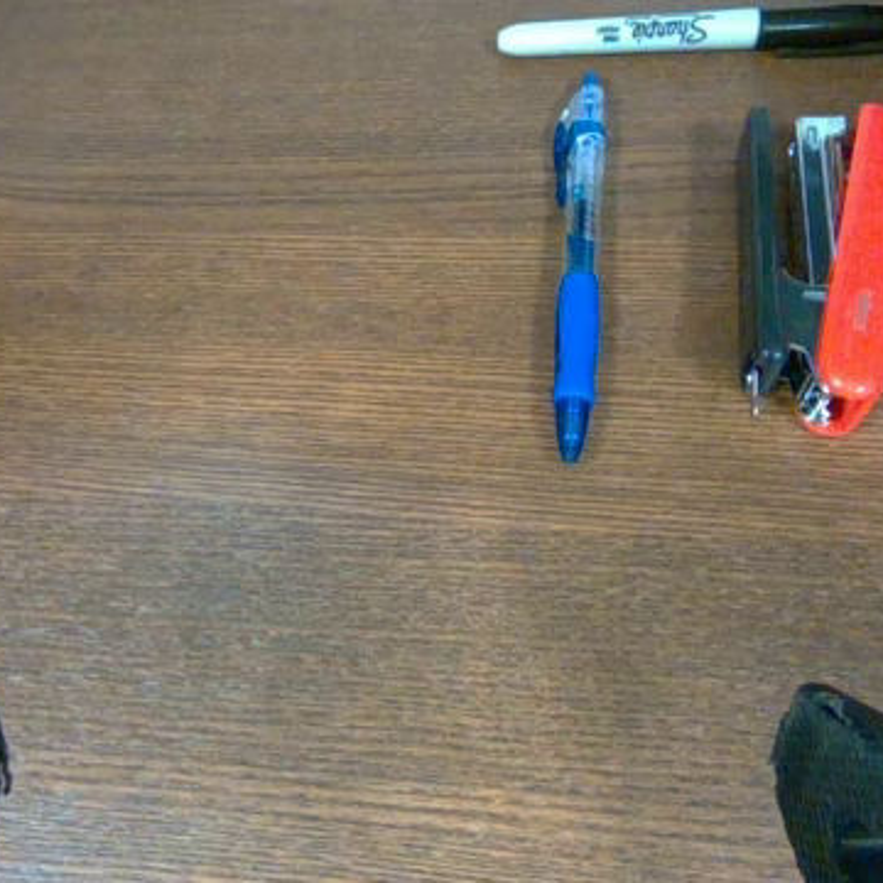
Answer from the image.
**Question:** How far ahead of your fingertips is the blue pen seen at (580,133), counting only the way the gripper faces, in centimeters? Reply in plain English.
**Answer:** In the pointing direction, the distance still to close between the jaws and the blue pen seen at (580,133) is 19.8 centimeters.

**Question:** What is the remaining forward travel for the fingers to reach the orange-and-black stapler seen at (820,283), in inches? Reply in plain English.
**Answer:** Looking down the gripper's axis, the fingertips are behind the orange-and-black stapler seen at (820,283) by 5.1 inches.

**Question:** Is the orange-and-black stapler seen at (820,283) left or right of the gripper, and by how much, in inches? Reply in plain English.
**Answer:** To line the gripper up with the orange-and-black stapler seen at (820,283), it needs to move 4.2 inches to the right.

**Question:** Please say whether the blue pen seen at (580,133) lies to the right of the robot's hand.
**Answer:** Yes.

